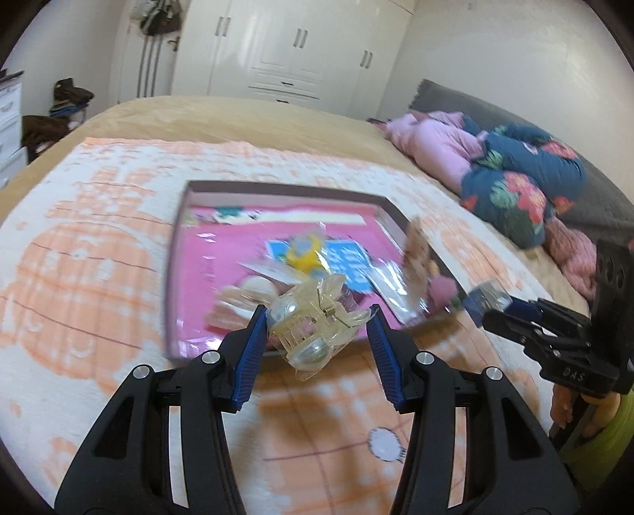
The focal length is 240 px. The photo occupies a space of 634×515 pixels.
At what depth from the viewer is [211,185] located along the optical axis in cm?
27.9

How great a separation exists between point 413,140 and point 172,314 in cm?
105.2

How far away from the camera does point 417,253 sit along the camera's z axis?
25.7 centimetres

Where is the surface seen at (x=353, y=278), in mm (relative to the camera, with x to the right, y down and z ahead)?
(41, 28, 268)

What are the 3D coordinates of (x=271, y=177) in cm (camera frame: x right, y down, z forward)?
(-7.8, -12.9, 40.4)

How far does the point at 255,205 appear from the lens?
1.041 ft

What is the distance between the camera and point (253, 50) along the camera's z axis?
1.72 m

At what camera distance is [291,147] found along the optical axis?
1.943ft

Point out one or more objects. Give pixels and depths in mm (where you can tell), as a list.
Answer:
- bedspread [79,277]
- clear case [486,295]
- shallow box [174,285]: 178 mm

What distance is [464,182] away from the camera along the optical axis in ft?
2.24

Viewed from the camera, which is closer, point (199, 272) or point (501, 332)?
point (501, 332)

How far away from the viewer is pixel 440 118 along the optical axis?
1.33 m

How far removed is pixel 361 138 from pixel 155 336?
3.659ft

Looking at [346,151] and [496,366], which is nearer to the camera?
[496,366]

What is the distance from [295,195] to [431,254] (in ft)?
0.66

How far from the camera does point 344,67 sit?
6.862ft

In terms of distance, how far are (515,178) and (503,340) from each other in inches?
23.40

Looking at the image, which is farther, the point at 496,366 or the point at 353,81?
the point at 353,81
